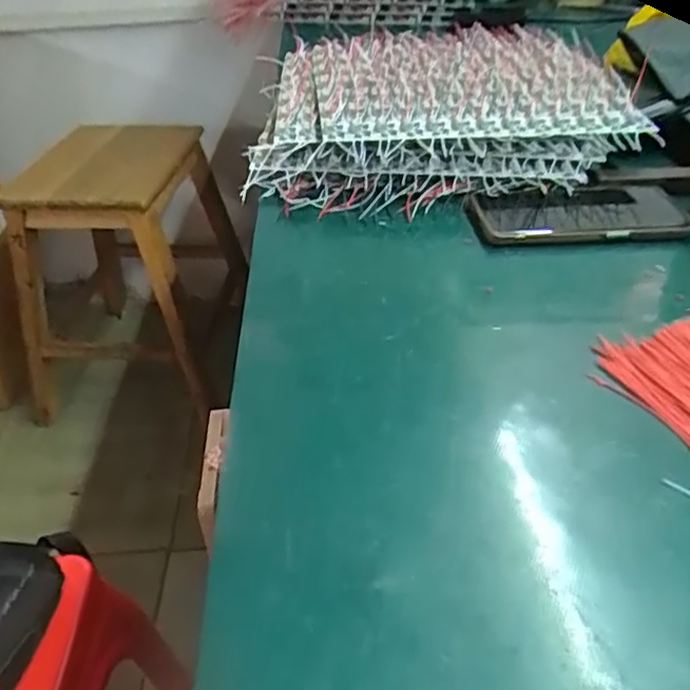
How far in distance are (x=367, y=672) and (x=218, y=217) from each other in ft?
4.455

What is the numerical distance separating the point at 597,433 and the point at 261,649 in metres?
0.202

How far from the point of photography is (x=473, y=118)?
59.5 centimetres

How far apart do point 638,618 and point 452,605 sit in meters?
0.075

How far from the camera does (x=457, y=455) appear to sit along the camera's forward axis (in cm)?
34.1

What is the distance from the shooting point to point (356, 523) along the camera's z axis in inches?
12.07

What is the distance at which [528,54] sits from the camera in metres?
0.697

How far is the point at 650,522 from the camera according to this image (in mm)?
311

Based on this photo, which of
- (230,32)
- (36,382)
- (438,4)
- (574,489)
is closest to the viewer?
(574,489)

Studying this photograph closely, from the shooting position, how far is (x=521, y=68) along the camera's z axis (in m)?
0.673

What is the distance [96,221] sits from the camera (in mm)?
1082

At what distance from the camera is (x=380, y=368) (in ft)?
1.296

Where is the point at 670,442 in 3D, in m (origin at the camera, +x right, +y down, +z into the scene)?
(0.170, 0.051, 0.348)

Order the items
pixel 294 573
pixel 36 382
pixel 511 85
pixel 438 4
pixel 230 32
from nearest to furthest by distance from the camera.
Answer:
pixel 294 573 < pixel 511 85 < pixel 438 4 < pixel 230 32 < pixel 36 382

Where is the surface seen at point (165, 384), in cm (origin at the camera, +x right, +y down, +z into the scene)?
(-36.4, 8.0, 134.9)

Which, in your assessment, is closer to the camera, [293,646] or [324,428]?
[293,646]

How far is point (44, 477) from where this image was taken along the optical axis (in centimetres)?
124.7

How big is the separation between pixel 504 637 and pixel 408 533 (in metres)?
0.061

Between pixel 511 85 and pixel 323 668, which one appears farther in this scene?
pixel 511 85

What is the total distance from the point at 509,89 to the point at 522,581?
507 millimetres

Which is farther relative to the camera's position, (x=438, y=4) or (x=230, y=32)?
(x=230, y=32)

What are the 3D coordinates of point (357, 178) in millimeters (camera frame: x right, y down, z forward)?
(11, -146, 586)

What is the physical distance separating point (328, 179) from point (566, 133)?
211 millimetres
